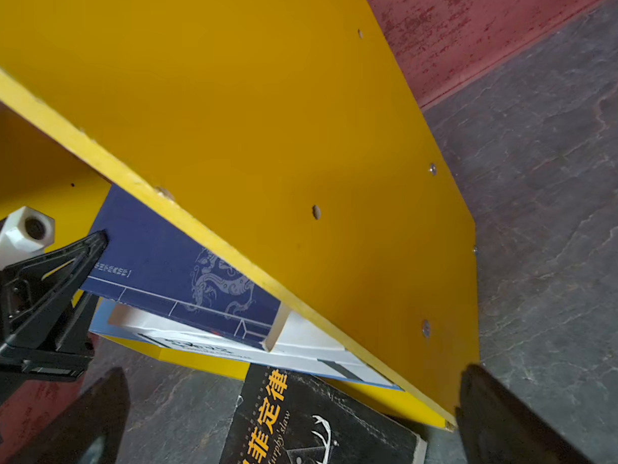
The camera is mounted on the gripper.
<question>True or false: from the camera, it is false that the black book at (313, 446) is right of the navy book at (177, 267)?
(1) false
(2) true</question>
<answer>1</answer>
<question>Which vertical edge of the picture, right or left, is furthest from the navy book at (177, 267)?
(1) left
(2) right</question>
<answer>2</answer>
<question>If a printer prints this photo starting from its bottom edge, which of the black book at (313, 446) or the navy book at (177, 267) gets printed first?
(1) the black book
(2) the navy book</question>
<answer>1</answer>
<question>If a sensor reports each object's distance from the lens in meters, which reading would be lower, the navy book at (177, 267) or the black book at (313, 446)?
(1) the black book
(2) the navy book</question>
<answer>2</answer>
